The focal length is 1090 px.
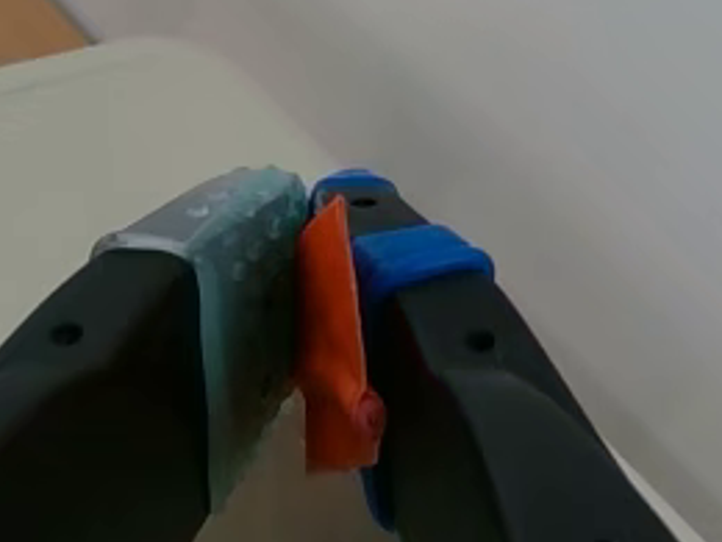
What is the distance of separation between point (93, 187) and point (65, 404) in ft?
1.574

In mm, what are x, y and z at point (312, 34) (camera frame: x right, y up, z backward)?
(-35, 172, -784)

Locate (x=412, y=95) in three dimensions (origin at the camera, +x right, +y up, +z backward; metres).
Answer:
(0.036, 0.121, -0.744)

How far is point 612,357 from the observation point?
2.346 ft

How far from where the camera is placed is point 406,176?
2.538 feet

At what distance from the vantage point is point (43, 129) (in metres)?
0.557

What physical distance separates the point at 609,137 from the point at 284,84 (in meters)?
0.274

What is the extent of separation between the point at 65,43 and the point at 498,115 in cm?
43.1

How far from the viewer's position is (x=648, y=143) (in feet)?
2.094

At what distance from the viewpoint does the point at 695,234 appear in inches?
25.19

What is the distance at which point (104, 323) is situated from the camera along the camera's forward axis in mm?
93

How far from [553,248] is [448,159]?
3.78 inches

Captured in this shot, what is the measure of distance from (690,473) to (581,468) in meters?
0.675

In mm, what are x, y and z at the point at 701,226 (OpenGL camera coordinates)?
(201, 26, -636)

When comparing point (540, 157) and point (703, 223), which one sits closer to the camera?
point (703, 223)

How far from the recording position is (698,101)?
60.7 centimetres

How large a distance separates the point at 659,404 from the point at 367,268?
0.633 meters

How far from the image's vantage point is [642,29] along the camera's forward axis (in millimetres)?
612

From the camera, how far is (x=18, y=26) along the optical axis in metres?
0.931
